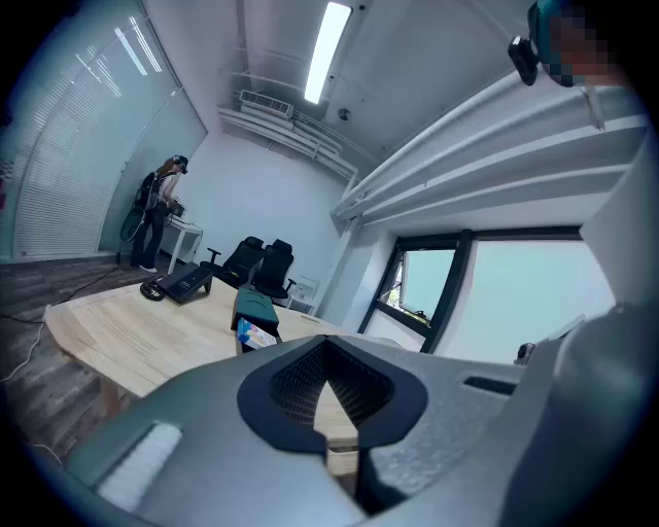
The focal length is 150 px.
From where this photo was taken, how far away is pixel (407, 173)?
116.5 cm

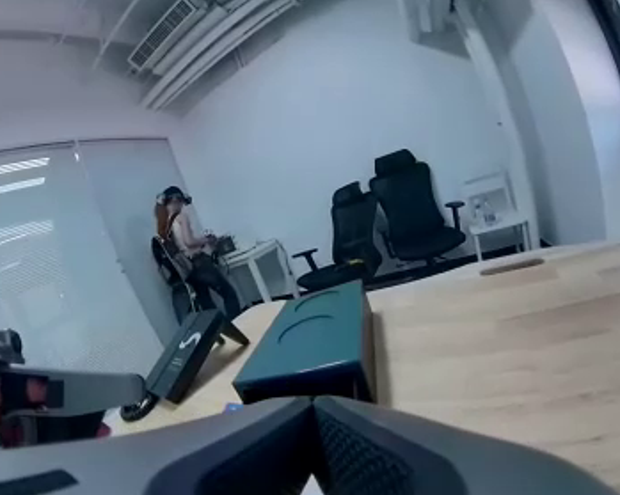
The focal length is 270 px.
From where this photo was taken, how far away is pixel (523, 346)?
24.2 cm

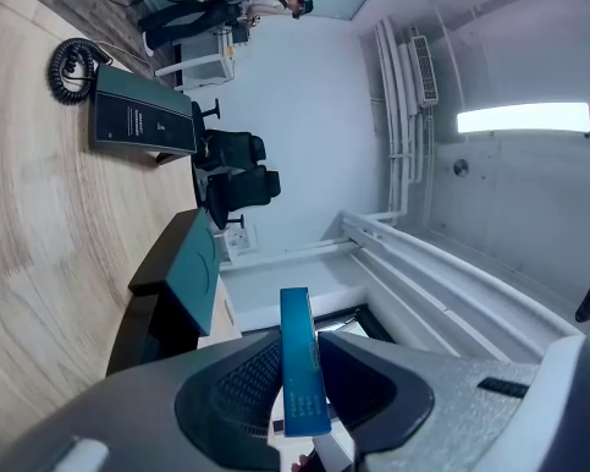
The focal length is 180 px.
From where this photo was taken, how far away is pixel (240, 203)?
228.5 cm

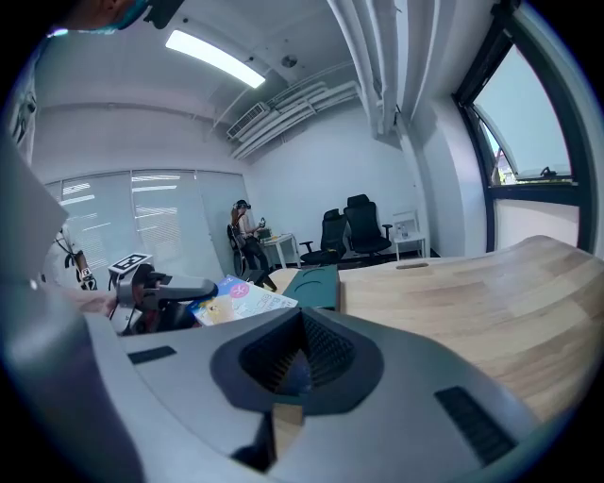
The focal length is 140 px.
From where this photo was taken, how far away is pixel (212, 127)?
196.5 cm

